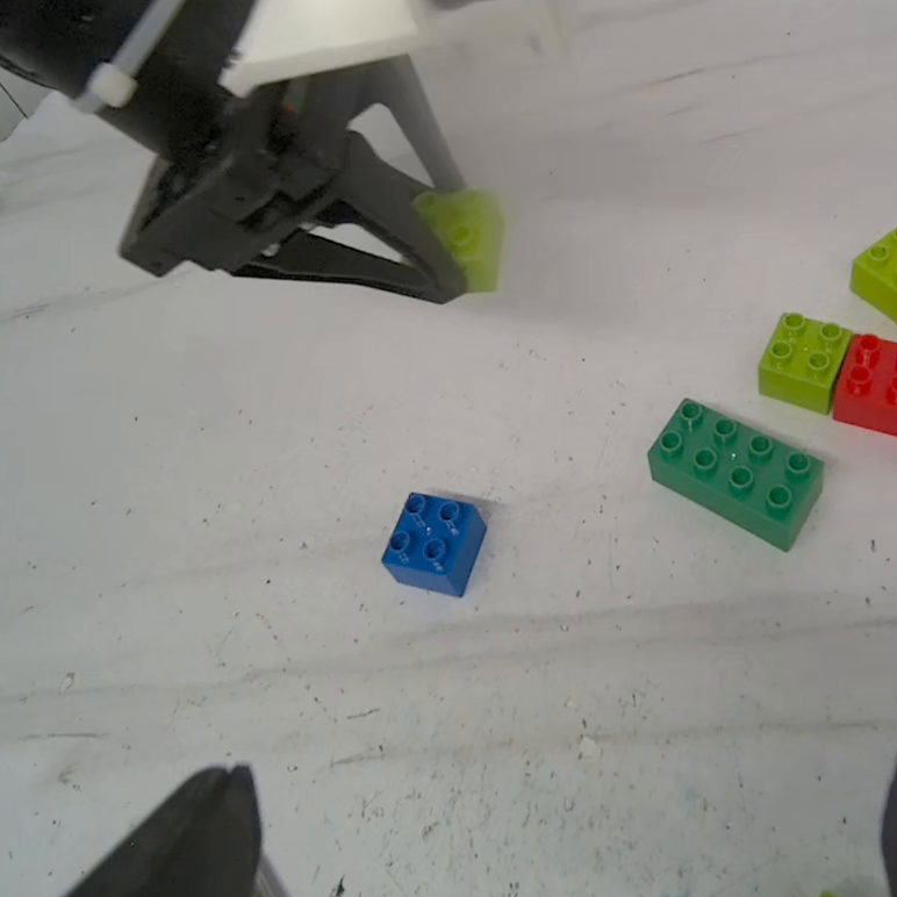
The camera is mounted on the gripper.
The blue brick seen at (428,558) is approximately 35 mm in width.
